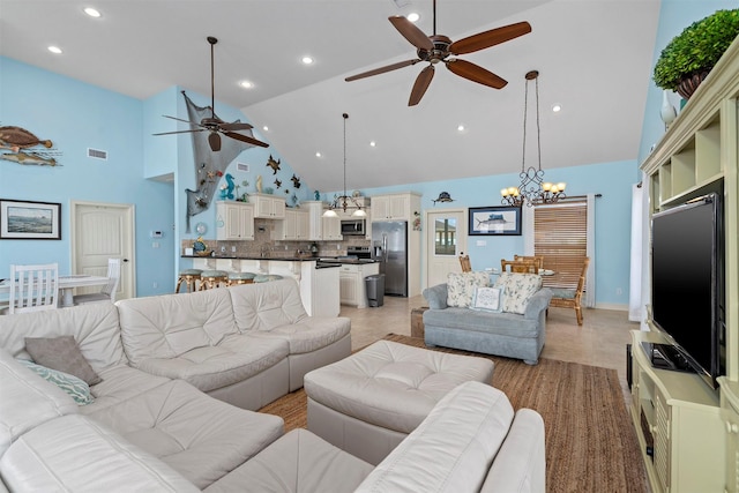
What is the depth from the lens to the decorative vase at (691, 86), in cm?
157.0
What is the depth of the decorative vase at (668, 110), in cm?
212.3
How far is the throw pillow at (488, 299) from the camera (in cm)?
381.1
